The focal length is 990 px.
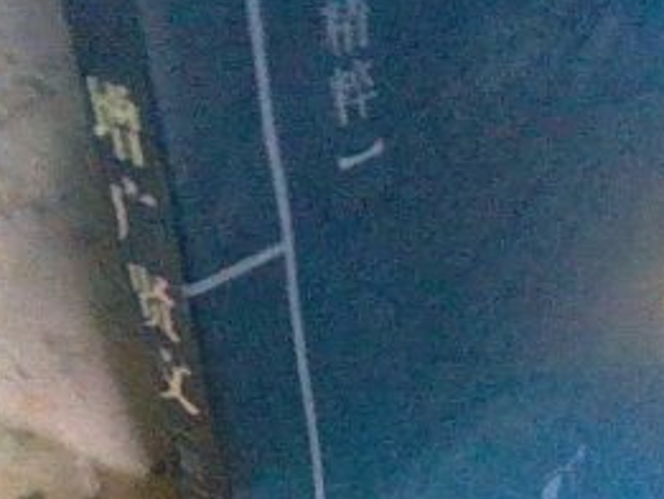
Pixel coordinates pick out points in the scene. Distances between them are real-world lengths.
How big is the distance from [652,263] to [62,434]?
6.8 centimetres

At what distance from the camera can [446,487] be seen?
97mm

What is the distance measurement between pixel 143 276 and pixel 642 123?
58 mm

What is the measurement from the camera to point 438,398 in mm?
92

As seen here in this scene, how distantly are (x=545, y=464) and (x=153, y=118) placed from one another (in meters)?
0.067

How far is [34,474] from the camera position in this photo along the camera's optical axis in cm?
8.3

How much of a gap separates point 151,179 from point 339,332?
0.022m

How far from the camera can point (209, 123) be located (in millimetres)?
66

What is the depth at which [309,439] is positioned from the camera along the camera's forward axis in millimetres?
81

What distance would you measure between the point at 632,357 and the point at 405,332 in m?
0.043

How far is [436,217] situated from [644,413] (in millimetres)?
55

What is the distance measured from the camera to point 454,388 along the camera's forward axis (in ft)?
0.306

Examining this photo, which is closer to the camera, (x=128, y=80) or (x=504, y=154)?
(x=128, y=80)

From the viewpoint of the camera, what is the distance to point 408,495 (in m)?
0.093

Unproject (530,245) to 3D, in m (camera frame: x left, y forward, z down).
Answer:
(-0.019, 0.095, 0.000)

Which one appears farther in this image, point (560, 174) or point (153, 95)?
point (560, 174)

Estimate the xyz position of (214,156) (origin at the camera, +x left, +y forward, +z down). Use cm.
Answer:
(0.8, 6.7, -0.6)

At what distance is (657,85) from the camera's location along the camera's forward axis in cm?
10.2

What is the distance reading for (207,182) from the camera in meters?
0.067

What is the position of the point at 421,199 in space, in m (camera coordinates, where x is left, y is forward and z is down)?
(-0.008, 0.084, -0.004)

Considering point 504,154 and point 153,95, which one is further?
point 504,154
